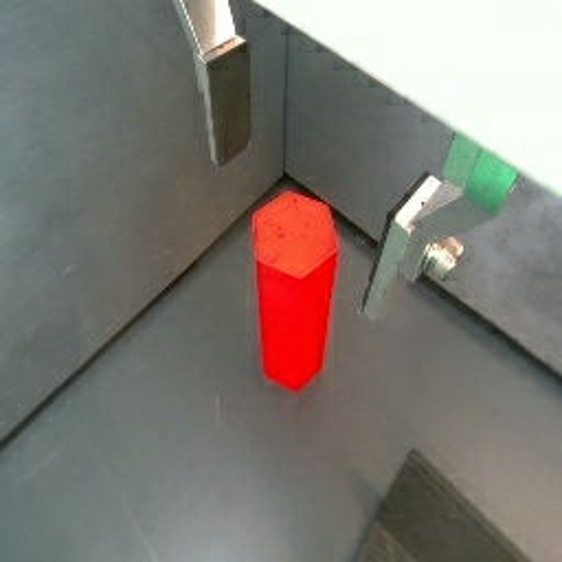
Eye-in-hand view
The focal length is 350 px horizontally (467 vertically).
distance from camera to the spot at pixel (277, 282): 0.185 metres
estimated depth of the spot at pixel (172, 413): 0.248 metres
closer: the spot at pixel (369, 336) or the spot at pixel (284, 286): the spot at pixel (284, 286)
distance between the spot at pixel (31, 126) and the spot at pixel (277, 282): 0.201 metres
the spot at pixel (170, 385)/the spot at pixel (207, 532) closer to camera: the spot at pixel (207, 532)
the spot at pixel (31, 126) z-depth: 0.242 metres
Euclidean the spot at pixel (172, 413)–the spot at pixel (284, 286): 0.123 metres
